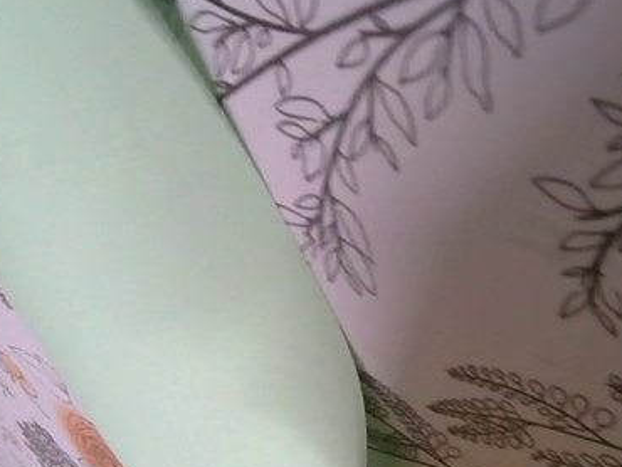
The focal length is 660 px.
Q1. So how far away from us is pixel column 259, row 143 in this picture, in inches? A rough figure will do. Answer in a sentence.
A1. Pixel column 259, row 143 sits 3 in from the camera.

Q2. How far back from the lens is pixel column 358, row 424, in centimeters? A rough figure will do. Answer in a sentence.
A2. The camera is separated from pixel column 358, row 424 by 9 cm.

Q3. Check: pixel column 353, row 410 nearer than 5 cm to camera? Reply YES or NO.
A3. NO.

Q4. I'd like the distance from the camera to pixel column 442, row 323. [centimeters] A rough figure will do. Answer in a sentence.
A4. The z-distance from the camera to pixel column 442, row 323 is 7 cm.

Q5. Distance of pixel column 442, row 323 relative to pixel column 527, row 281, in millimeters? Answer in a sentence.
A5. Pixel column 442, row 323 lies at a distance from pixel column 527, row 281 of about 13 mm.

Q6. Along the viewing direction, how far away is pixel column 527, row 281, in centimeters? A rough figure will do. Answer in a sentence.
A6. The z-distance from the camera to pixel column 527, row 281 is 6 cm.

